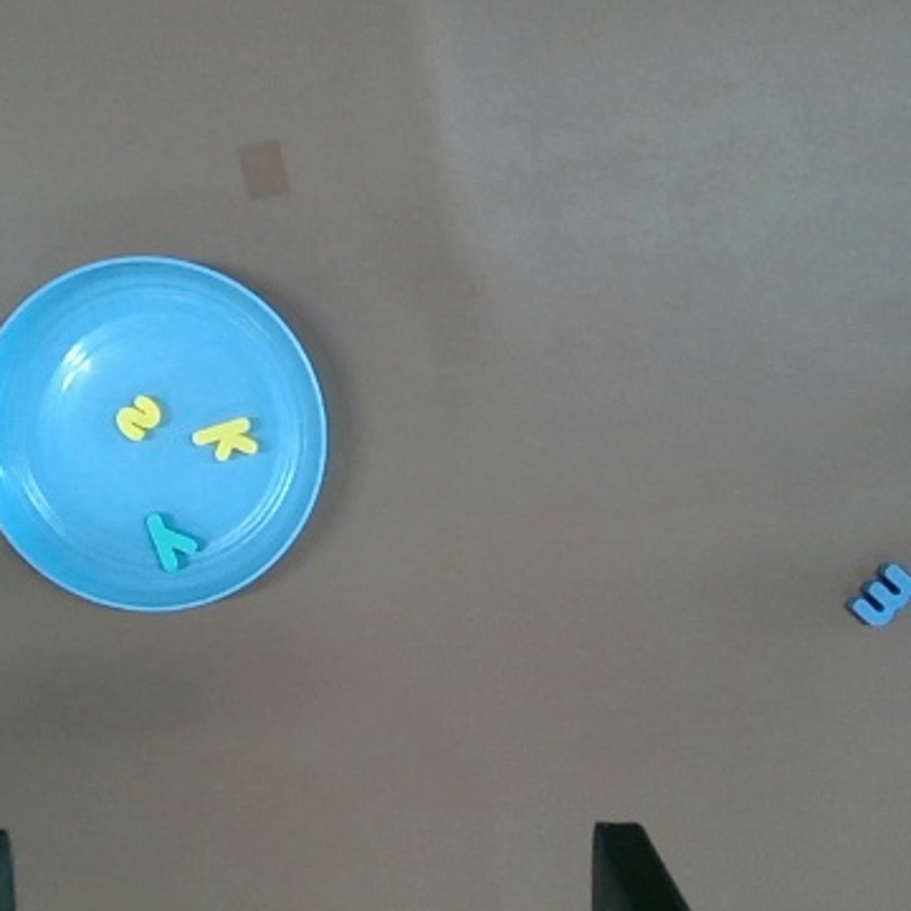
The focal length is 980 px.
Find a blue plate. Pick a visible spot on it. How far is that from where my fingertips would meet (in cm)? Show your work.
Where the fingertips would meet: at (308, 845), depth ≈ 16.4 cm
Blue plate: at (140, 514), depth ≈ 56.8 cm
Forward = object depth − fingertip depth = 56.8 − 16.4 = 40.4 cm
Right of the fingertips ≈ -12.2 cm
Down from the fingertips ≈ -3.9 cm
Straight-line distance = √(forward² + right² + down²) = √(40.4² + (-12.2)² + (-3.9)²) = 42.4 cm
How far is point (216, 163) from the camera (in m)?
0.545
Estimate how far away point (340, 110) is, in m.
0.541
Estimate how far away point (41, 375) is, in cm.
55.1
